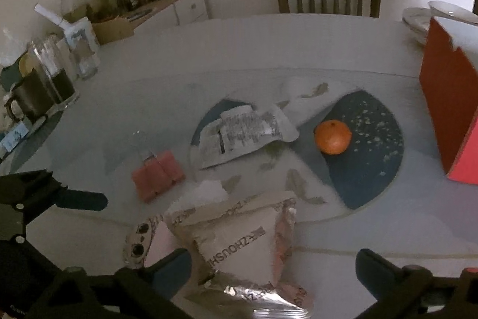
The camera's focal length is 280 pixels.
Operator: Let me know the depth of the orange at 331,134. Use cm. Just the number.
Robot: 26.8
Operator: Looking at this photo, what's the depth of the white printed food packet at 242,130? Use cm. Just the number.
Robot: 29.7
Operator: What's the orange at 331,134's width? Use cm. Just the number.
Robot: 3.8
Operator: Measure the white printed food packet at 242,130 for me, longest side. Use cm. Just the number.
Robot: 10.8
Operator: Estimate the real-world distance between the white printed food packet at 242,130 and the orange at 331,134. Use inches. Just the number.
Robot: 3.8
